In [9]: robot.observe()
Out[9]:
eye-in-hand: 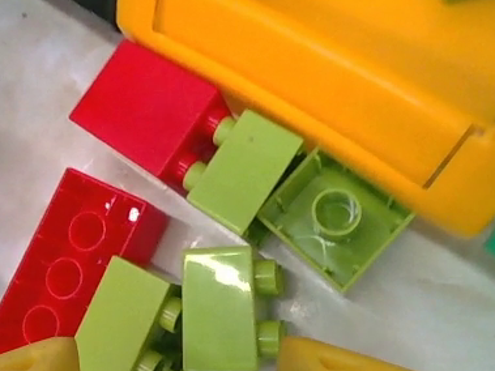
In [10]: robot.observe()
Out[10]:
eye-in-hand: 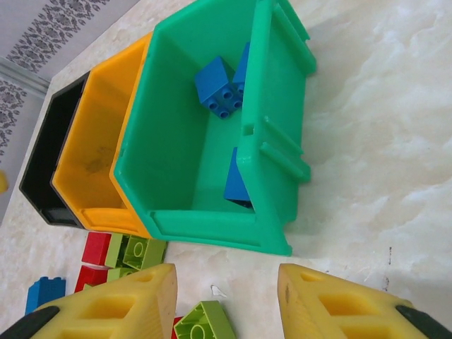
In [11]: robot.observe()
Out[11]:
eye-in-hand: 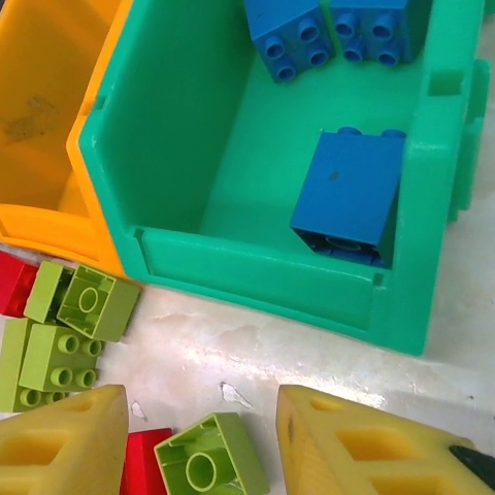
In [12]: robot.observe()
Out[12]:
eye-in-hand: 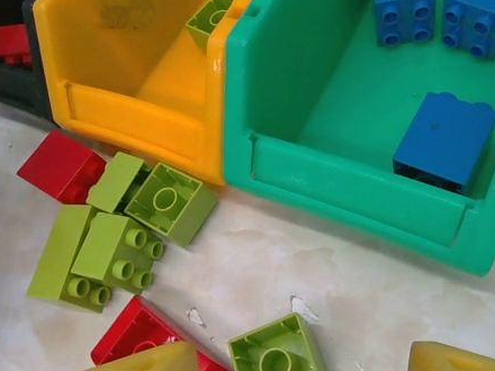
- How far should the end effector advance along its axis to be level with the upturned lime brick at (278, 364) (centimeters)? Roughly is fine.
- 6 cm
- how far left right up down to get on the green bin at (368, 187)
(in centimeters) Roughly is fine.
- right: 3 cm, then up: 0 cm
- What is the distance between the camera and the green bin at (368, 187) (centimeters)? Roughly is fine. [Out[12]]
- 17 cm
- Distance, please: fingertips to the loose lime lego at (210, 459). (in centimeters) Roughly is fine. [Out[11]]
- 7 cm
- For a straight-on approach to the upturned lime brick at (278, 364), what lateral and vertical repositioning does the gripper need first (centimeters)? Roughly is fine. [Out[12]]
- left: 1 cm, then down: 7 cm
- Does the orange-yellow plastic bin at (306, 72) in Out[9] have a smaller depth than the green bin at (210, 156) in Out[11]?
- yes
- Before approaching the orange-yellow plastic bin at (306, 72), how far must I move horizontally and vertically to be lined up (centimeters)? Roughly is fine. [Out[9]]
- right: 3 cm, then up: 4 cm
